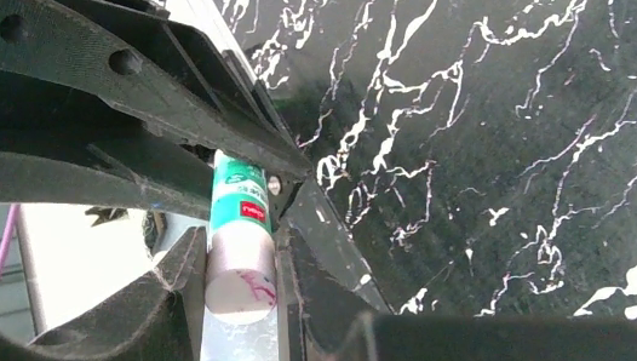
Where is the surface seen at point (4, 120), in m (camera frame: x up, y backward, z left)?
(0.019, -0.158, 0.100)

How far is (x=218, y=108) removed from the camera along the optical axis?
0.183 m

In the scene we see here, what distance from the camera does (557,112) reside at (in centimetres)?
27.9

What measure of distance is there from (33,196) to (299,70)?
1.100 ft

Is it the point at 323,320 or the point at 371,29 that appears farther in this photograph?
the point at 371,29

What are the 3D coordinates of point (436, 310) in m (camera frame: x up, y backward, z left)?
(-0.090, -0.372, -0.081)

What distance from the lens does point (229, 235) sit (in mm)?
145

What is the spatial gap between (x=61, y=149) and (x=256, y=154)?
0.214ft

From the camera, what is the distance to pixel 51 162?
0.158 meters

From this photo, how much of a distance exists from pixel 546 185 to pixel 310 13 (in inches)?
9.74

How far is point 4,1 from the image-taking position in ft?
0.404

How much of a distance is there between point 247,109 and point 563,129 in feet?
0.558

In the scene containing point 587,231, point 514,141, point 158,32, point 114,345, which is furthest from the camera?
point 514,141

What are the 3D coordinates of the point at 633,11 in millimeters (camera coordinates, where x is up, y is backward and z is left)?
(75, -243, -139)

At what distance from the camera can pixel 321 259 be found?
49.4cm

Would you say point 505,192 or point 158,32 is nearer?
point 158,32

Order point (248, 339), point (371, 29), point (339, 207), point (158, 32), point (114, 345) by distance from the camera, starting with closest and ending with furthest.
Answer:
point (114, 345) → point (158, 32) → point (371, 29) → point (339, 207) → point (248, 339)

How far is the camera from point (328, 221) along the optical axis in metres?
0.472

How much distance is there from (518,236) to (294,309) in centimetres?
25.1

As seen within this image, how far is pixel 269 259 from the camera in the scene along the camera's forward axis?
0.141 meters

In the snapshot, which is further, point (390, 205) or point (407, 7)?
point (390, 205)

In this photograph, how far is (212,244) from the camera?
14.5 cm

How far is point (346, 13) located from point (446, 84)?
0.374ft
